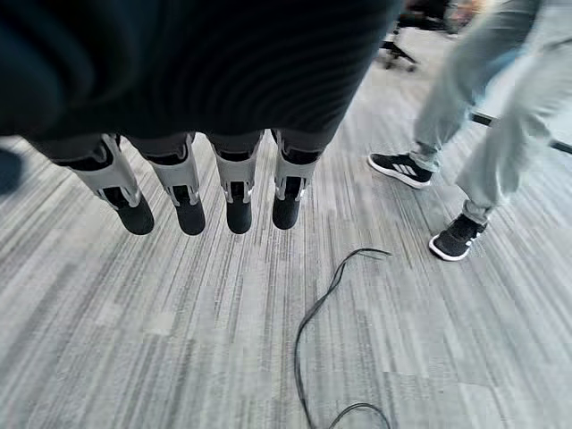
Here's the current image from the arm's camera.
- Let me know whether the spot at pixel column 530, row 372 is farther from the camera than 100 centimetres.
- no
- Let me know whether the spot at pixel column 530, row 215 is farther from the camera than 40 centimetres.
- yes
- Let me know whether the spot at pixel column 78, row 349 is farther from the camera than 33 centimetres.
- yes
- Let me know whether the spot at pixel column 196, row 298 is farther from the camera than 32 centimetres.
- yes
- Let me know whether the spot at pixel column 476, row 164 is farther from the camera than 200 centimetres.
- no
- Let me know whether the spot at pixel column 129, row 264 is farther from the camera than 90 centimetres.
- no
